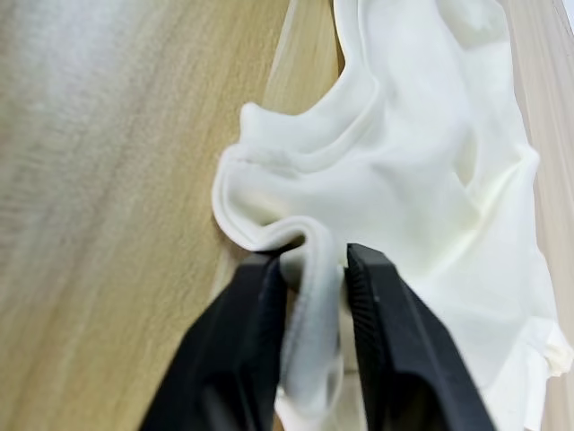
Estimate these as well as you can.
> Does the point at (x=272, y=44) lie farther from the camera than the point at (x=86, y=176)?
Yes.
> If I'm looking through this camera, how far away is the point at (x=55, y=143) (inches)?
2.9 inches.
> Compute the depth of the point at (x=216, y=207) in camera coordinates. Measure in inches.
3.5 inches.
